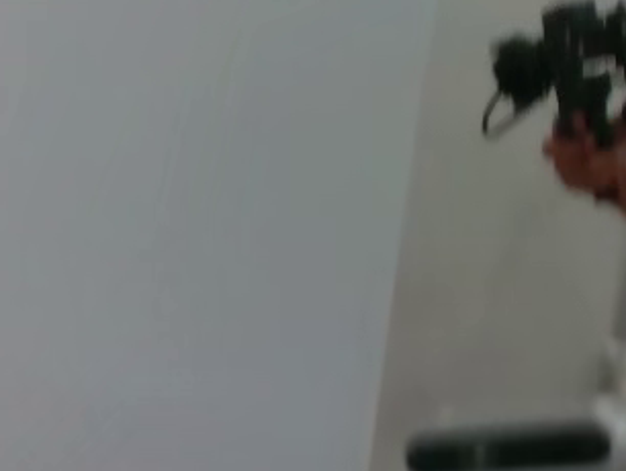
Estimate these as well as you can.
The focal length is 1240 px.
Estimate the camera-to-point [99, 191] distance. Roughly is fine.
84 cm.
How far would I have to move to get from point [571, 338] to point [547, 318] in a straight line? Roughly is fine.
5 cm.
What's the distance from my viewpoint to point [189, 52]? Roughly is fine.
85 cm.
